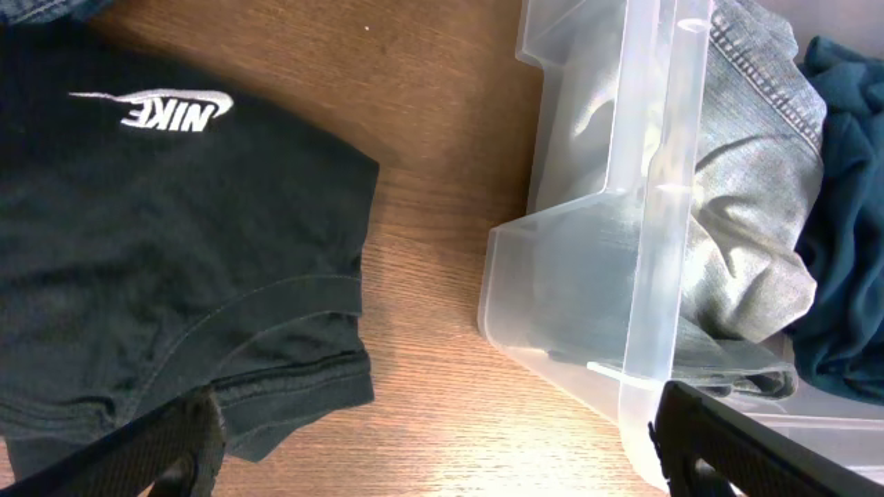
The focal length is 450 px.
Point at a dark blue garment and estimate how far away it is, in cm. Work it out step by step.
Pixel: (836, 333)
Edges: (836, 44), (836, 394)
Apparent size = 394 - 44 = 350 px
Actual size ≈ 24.0 cm
Distance = focal length · actual size / apparent size = 450 · 24.0 / 350 = 30.9 cm
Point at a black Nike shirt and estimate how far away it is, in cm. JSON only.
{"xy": [185, 200], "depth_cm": 17.6}
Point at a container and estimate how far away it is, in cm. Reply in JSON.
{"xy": [584, 260], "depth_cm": 18.5}
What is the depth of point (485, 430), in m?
0.262
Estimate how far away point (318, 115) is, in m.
0.228
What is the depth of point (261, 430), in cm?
19.6
